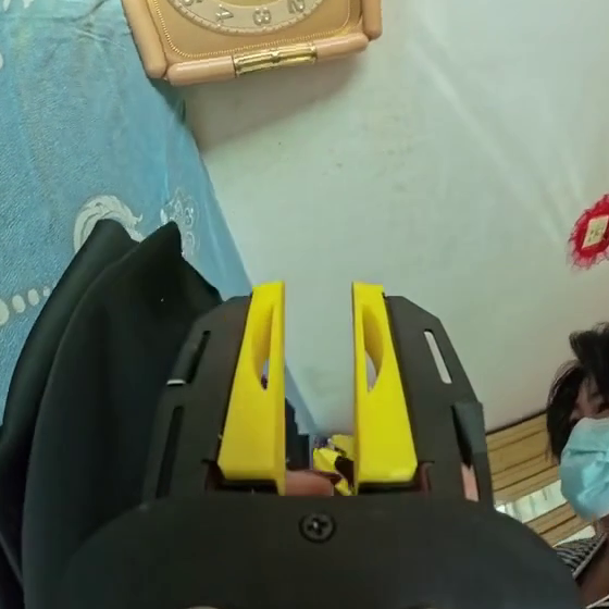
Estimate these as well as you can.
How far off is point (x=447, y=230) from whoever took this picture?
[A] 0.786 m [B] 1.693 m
[A]
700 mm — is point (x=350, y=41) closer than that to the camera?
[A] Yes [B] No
[A]
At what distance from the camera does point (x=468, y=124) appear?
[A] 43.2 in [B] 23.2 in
[B]
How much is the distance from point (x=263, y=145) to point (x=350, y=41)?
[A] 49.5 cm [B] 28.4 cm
[B]
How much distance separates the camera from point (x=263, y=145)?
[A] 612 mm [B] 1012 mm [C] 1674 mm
[A]
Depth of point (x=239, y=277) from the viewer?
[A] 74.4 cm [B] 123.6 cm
[A]
